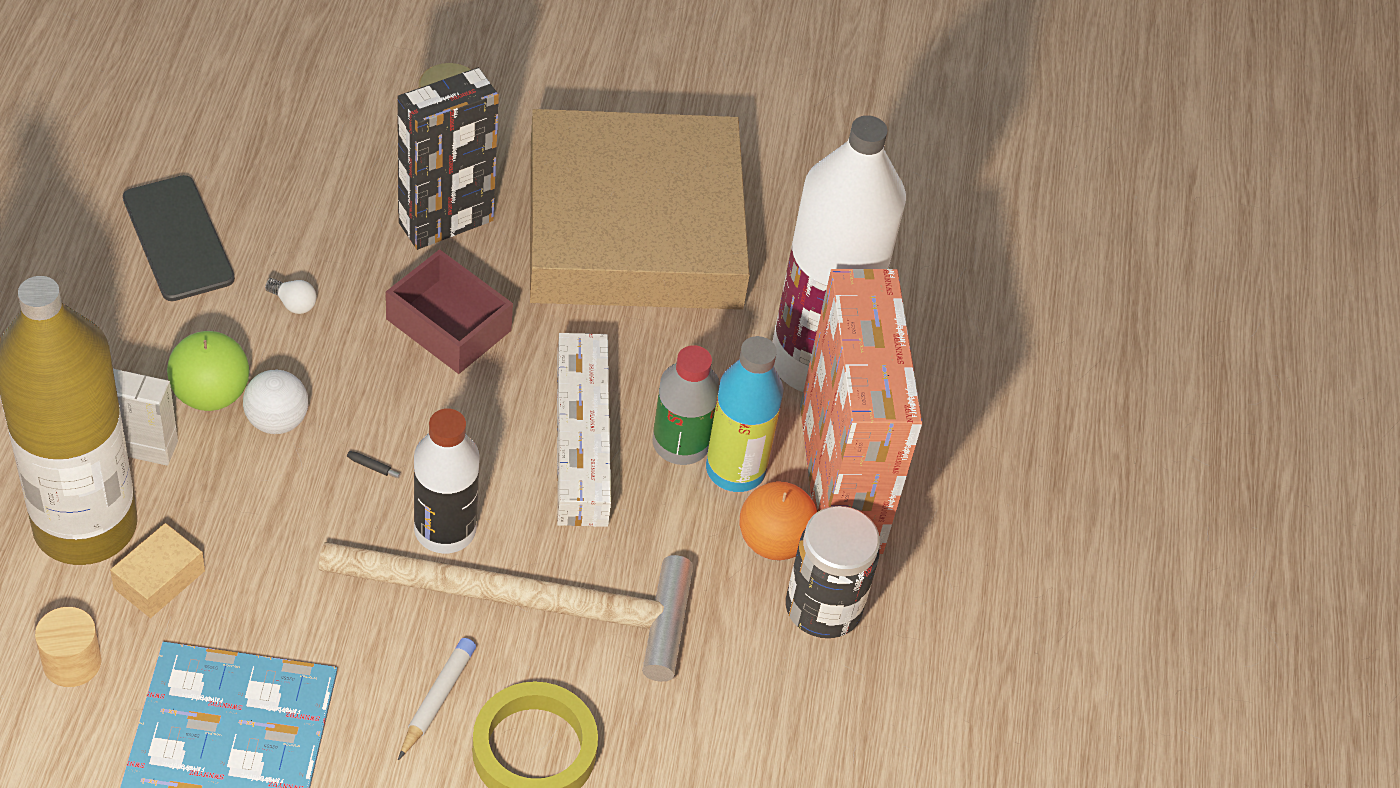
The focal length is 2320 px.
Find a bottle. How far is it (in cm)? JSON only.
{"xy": [836, 236], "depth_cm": 197.1}
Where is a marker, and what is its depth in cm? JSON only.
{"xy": [438, 693], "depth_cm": 190.4}
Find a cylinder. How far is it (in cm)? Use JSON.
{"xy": [68, 646], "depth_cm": 185.8}
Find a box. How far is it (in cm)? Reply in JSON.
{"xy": [861, 397], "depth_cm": 189.8}
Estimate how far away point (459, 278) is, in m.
2.151
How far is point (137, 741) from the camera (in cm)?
185.6
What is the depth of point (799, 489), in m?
2.011
